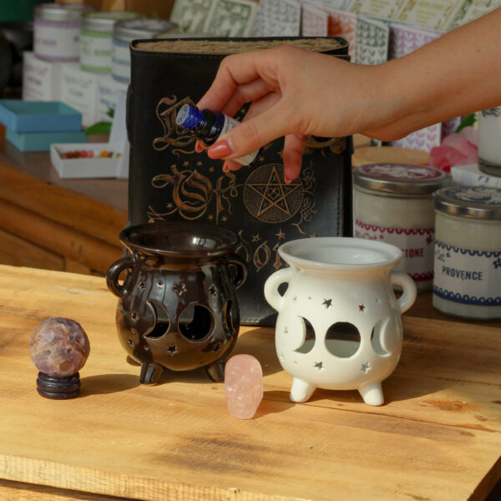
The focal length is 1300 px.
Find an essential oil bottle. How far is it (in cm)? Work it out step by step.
Location: (210, 127)
Opposite edges: (180, 108), (256, 156)
Size in pixels = sqrt((256 - 180)^2 + (156 - 108)^2) = 90 px
Real size ≈ 5.5 cm
Depth = focal length * real size / size in pixels = 1300 * 5.5 / 90 = 79.4 cm
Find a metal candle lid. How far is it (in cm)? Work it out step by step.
Location: (400, 178)
Opposite edges: (353, 176), (447, 180)
Size in pixels = sqrt((447 - 353)^2 + (180 - 176)^2) = 94 px
Real size ≈ 7.4 cm
Depth = focal length * real size / size in pixels = 1300 * 7.4 / 94 = 102.3 cm
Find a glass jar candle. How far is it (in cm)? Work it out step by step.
Location: (468, 251)
Opposite edges: (467, 186), (468, 316)
Size in pixels = sqrt((468 - 467)^2 + (316 - 186)^2) = 130 px
Real size ≈ 9.6 cm
Depth = focal length * real size / size in pixels = 1300 * 9.6 / 130 = 96.0 cm
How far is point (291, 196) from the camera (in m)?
0.88
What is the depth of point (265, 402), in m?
0.77
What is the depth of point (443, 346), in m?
0.86
